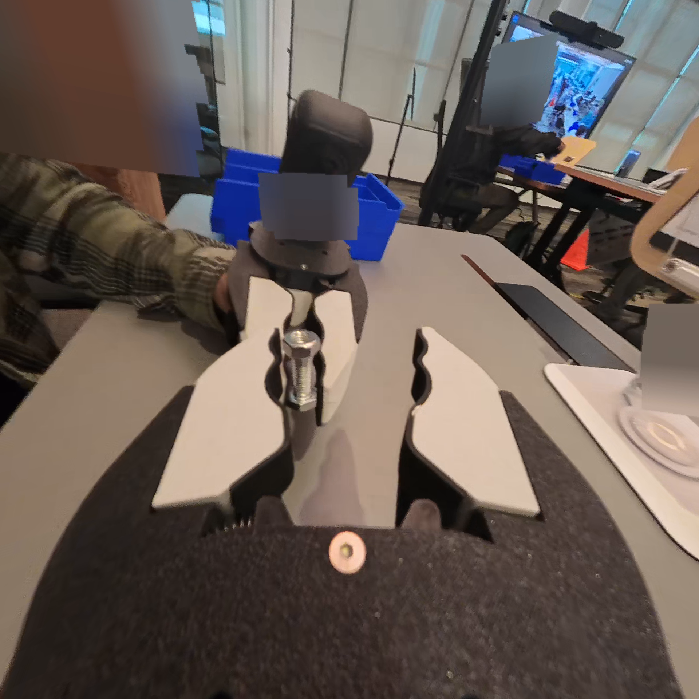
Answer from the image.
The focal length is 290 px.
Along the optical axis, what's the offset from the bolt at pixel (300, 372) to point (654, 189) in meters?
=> 1.322 m, approximately.
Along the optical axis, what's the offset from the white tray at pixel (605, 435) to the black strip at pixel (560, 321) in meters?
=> 0.189 m, approximately.
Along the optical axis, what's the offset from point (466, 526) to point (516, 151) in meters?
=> 2.000 m, approximately.
